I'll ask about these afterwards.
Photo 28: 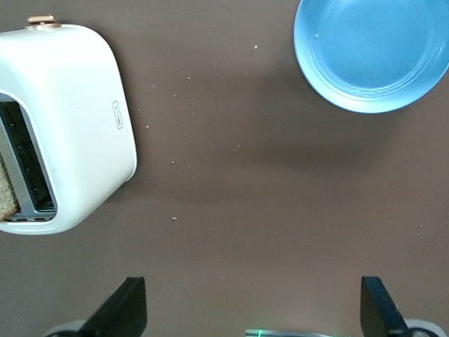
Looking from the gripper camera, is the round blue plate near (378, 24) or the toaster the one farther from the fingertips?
round blue plate
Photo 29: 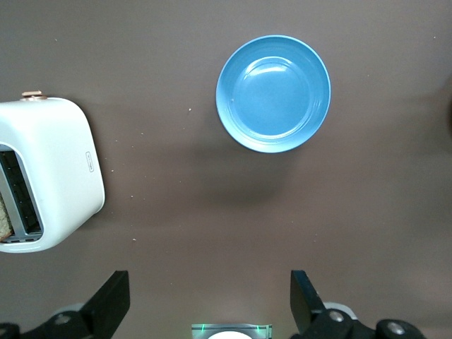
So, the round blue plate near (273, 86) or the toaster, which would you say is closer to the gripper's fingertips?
toaster
